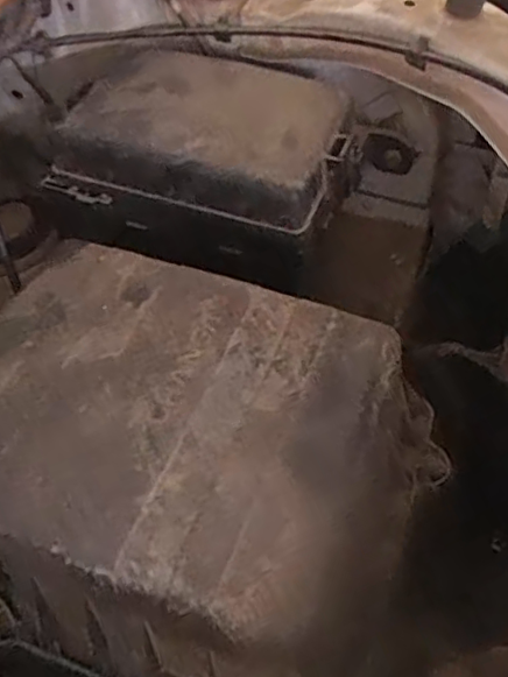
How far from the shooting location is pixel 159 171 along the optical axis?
0.418m

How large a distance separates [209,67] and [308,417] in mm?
275

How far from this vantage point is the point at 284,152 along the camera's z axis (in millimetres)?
415

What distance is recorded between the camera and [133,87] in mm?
460

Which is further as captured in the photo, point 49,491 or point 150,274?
point 150,274

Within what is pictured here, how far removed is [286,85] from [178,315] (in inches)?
7.66

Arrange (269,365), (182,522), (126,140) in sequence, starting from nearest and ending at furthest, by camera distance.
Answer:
(182,522)
(269,365)
(126,140)

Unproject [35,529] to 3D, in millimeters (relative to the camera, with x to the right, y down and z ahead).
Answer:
(-90, 78, 301)

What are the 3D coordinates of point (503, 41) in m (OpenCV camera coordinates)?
(0.142, -0.169, 0.379)

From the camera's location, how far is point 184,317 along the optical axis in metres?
0.360

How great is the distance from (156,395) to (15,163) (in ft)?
1.087

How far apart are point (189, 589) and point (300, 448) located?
0.248 feet

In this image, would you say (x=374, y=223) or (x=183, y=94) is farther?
(x=374, y=223)

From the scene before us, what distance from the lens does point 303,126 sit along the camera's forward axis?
42.8 centimetres

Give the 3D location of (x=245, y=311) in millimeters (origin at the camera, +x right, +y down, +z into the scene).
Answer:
(-4, -15, 362)

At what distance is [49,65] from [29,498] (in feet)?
1.210

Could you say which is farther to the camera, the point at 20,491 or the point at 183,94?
the point at 183,94

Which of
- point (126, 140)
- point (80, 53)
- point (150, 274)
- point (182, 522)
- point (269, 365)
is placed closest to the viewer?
point (182, 522)

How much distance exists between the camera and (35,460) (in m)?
0.318

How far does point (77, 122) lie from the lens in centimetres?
43.9

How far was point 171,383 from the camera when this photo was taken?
33.8 centimetres

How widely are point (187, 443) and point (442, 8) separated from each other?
0.305m

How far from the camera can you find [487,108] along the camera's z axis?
0.362 m
